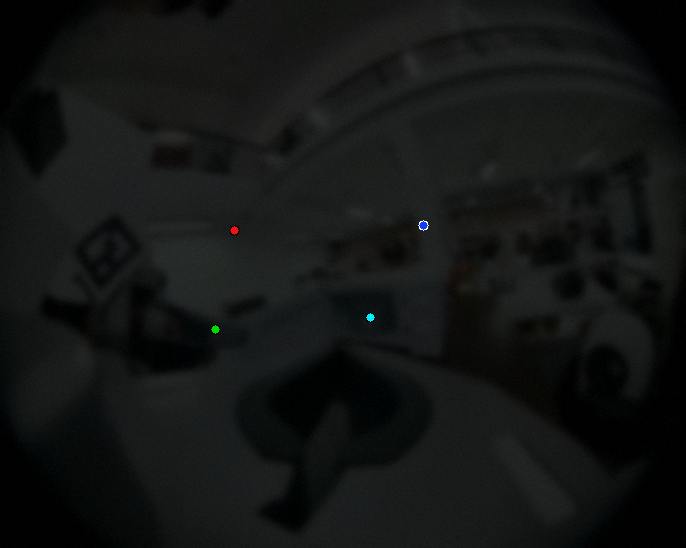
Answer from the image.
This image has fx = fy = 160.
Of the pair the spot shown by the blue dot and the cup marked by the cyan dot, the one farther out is the spot shown by the blue dot.
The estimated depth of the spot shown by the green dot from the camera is 0.12 m.
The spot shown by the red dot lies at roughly 3.12 m from the camera.
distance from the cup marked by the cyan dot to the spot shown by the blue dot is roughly 1.08 m
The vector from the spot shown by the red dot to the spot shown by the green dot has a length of 3.85 m.
